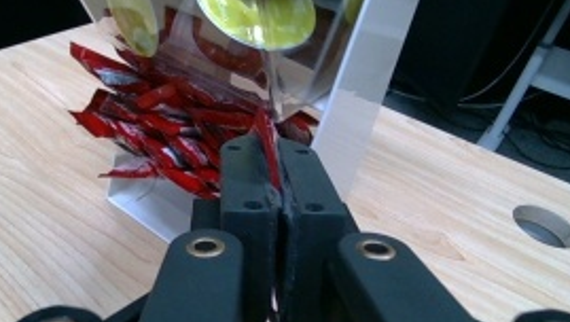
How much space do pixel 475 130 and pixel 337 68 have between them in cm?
184.7

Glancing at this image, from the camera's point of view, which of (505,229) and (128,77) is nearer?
(128,77)

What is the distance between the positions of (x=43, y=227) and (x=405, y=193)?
0.947 feet

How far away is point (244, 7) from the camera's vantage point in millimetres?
169

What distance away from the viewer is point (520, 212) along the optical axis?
1.407 ft

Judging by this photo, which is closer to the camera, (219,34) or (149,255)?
(219,34)

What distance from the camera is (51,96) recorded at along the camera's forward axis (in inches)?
16.72

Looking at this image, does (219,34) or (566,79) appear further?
(566,79)

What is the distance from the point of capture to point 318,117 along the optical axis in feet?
0.796

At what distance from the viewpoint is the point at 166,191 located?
344 millimetres

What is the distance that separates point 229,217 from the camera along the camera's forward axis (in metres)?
0.080

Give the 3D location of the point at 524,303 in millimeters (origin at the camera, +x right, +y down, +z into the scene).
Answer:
(160, 97, 333)

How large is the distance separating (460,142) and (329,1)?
0.328 metres

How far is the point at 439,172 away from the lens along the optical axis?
443 millimetres

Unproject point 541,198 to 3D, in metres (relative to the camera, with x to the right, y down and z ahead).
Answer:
(0.225, 0.033, 0.440)

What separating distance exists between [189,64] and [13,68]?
342 mm

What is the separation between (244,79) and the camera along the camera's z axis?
0.663 ft

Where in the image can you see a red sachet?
(268, 142)
